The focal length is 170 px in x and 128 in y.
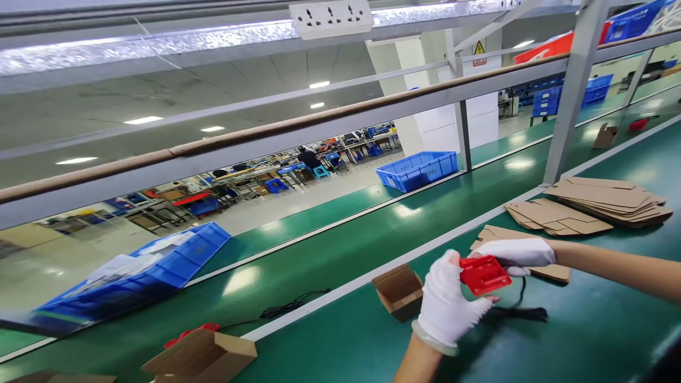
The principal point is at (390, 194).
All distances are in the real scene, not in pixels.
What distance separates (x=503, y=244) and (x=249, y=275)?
98.3 centimetres

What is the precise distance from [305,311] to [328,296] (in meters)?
0.078

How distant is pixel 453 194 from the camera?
115.3 cm

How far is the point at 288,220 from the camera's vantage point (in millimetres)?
1216

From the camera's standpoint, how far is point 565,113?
53.1cm

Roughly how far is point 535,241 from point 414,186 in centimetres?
79.4

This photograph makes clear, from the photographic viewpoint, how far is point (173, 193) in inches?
253.89

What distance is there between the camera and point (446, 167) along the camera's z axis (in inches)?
43.31

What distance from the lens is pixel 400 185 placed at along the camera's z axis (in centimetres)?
102.0

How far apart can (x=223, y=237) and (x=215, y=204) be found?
27.845 ft

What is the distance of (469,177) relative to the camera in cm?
116.1

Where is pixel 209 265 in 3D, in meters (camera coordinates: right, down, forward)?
(-0.955, 0.500, 0.886)

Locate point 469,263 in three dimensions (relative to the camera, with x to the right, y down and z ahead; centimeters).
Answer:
(12.9, 14.9, 27.1)

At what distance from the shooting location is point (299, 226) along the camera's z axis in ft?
3.537

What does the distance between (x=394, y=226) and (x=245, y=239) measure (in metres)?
1.040

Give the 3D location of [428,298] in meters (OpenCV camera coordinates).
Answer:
(0.061, 0.220, 0.266)

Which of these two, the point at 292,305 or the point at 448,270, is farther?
the point at 292,305

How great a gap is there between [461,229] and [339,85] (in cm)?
83.7

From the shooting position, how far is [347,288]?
0.511 metres
